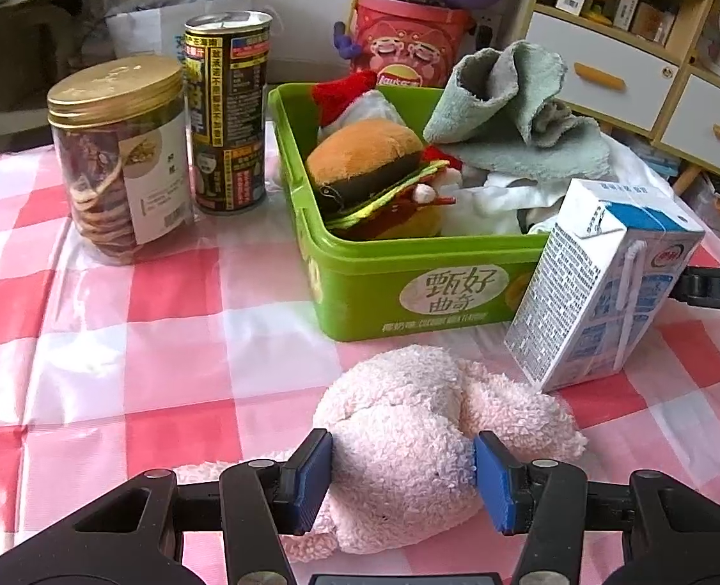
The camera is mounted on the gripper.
How far off is the spot at pixel (x=66, y=539) from whoever took this picture? In cm, please. Answer: It's roughly 6.1 cm from the lens.
quick q: the spot at pixel (x=302, y=110) under 58 cm from the cam? Answer: Yes
What depth would a depth sensor at the camera report for the spot at pixel (x=129, y=87)? In cm, please. Answer: Depth: 21.6 cm.
I want to know how far the spot at pixel (x=495, y=464) is from the camera. In cm, please. Answer: That's 10.8 cm.
distance from camera to the spot at pixel (x=354, y=489)? In cm, please. Answer: Estimated at 13.1 cm.
